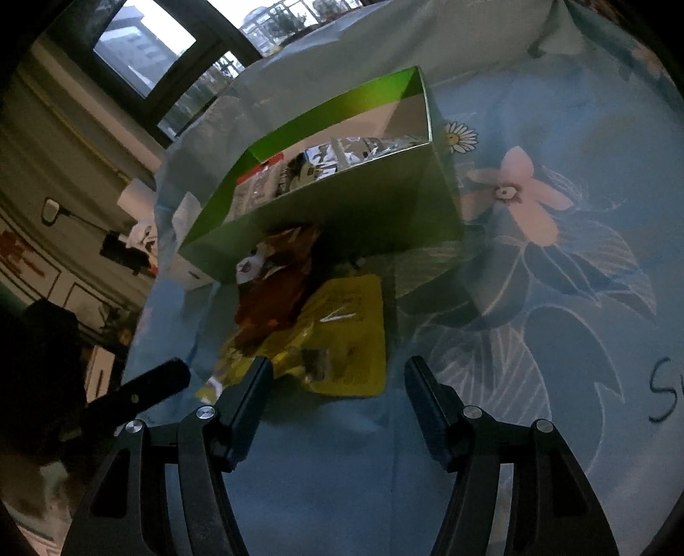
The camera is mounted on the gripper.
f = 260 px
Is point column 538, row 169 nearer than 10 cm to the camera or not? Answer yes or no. No.
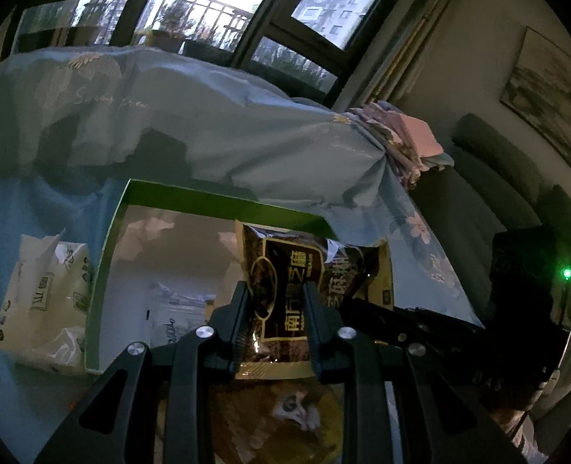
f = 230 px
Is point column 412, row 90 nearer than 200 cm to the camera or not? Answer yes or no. Yes.
